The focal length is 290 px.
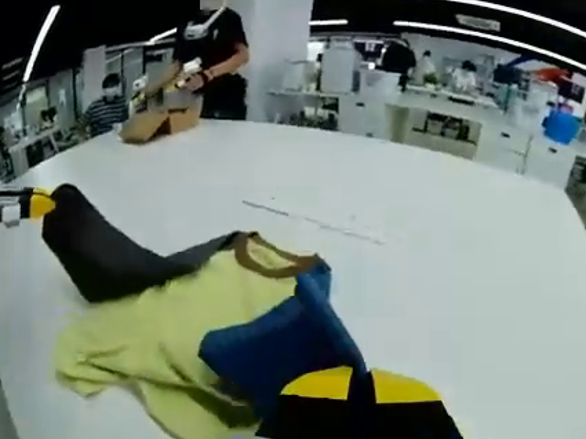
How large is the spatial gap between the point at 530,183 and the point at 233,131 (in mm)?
1091

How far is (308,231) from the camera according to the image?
1.569 ft

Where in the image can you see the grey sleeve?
[108,260]

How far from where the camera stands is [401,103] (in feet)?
6.904

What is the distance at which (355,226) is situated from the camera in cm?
48.5

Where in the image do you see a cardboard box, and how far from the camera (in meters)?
[160, 121], 1.132 meters

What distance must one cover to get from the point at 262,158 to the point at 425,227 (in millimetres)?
497

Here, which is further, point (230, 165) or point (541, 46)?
point (541, 46)

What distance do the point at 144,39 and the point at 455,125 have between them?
6.128m

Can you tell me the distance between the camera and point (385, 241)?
443mm

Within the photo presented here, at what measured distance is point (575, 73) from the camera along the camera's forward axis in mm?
3098

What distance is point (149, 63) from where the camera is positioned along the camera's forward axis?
15.782 ft

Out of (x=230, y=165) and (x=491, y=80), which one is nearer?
(x=230, y=165)

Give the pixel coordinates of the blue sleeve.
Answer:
(273,346)

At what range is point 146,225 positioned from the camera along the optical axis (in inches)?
20.50

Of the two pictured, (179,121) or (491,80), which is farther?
(491,80)

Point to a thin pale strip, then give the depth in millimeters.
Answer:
(313, 222), 501 millimeters

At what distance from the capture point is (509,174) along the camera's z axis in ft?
2.374

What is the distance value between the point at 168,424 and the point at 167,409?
0.053 ft

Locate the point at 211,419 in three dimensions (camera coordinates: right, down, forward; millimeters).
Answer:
(-83, 173, 210)

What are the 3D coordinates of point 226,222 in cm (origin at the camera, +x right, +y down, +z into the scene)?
(-11.9, 0.4, 51.4)
